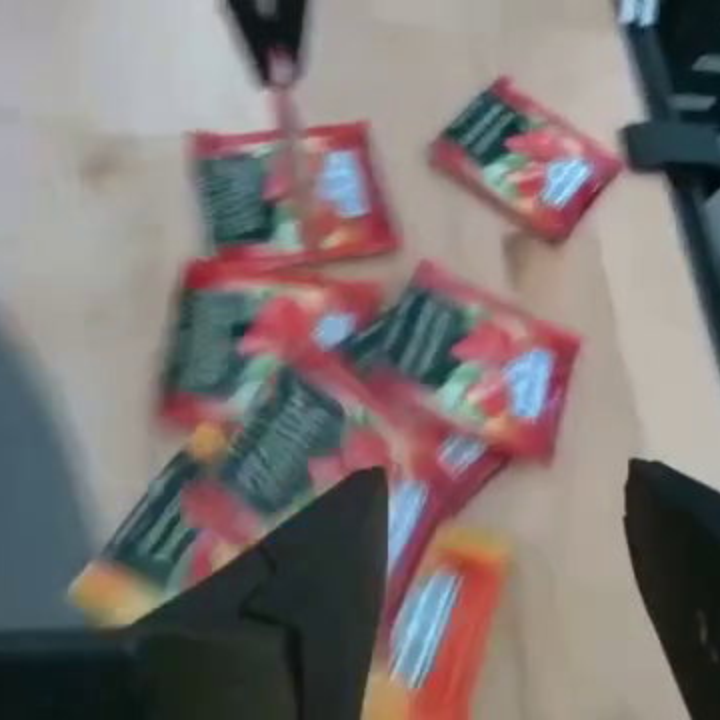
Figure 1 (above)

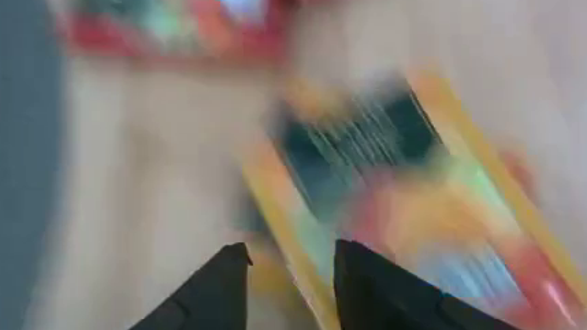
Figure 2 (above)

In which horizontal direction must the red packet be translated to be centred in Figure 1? left
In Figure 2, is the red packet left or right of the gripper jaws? left
